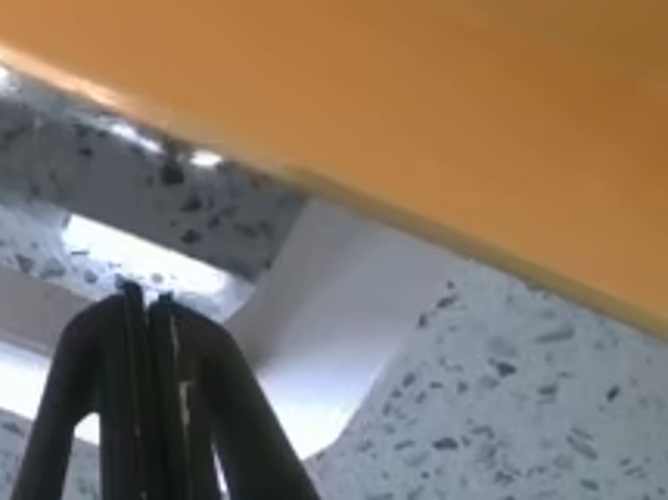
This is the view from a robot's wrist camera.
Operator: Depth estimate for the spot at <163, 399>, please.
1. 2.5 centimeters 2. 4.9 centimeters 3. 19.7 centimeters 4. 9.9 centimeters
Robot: 4
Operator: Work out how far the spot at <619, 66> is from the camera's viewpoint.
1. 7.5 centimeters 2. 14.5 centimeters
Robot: 2
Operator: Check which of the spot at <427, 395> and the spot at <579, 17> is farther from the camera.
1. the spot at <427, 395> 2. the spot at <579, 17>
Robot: 1
